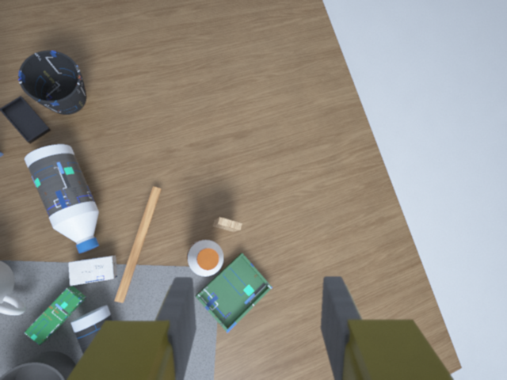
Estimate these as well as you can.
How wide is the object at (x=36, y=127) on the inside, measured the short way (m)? 0.03 m.
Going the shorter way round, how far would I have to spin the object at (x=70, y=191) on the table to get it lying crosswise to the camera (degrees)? 65°.
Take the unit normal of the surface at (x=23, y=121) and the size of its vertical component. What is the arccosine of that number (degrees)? 0°.
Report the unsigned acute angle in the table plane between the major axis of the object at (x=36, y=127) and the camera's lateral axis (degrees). 48°.
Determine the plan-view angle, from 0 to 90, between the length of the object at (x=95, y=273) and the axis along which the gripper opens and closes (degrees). 8°.
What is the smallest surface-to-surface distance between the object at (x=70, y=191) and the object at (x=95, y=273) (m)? 0.01 m.
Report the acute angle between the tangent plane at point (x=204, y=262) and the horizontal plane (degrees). 0°.
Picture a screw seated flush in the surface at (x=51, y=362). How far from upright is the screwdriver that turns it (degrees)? 88°.
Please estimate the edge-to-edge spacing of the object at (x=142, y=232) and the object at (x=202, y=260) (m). 0.08 m.
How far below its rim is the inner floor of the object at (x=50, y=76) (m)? 0.07 m.
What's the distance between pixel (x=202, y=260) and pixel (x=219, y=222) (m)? 0.09 m.
